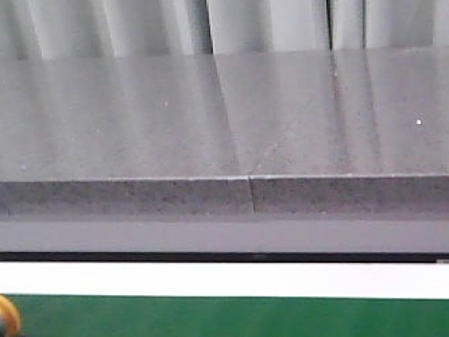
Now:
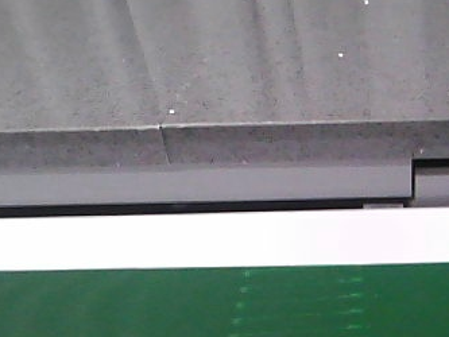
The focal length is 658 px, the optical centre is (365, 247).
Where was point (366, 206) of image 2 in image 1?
[439, 261]
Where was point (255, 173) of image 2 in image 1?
[333, 225]
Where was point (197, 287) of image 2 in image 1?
[276, 315]
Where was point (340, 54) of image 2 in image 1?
[418, 122]
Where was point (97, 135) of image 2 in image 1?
[191, 184]
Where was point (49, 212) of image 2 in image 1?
[139, 259]
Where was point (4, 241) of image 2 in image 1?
[97, 282]
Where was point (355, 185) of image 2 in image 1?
[429, 240]
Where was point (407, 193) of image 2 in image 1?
out of view
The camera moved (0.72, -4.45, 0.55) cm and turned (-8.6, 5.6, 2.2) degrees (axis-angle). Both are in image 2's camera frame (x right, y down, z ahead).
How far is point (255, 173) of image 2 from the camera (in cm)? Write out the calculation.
In image 1: (333, 225)
Lens distortion: small
With the camera's turn undone = (333, 225) rotated by (8.6, -5.6, -2.2) degrees = (264, 127)
Disparity in y = 127 - 173 = -46 px
Pixels from centre = 127 - 247 = -120 px
Depth = (focal length * move down - pixels from centre * move ahead) / disparity = (658 * (-4.45) - (-120) * 0.55) / (-46) = (-2928.1 - (-66)) / (-46) = -2862.1 / (-46) = 62.2 cm
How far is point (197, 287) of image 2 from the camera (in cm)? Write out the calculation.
In image 1: (276, 315)
Lens distortion: small
With the camera's turn undone = (276, 315) rotated by (8.6, -5.6, -2.2) degrees = (211, 221)
Disparity in y = 221 - 287 = -66 px
Pixels from centre = 221 - 247 = -26 px
Depth = (focal length * move down - pixels from centre * move ahead) / disparity = (658 * (-4.45) - (-26) * 0.55) / (-66) = (-2928.1 - (-14.3)) / (-66) = -2913.8 / (-66) = 44.1 cm
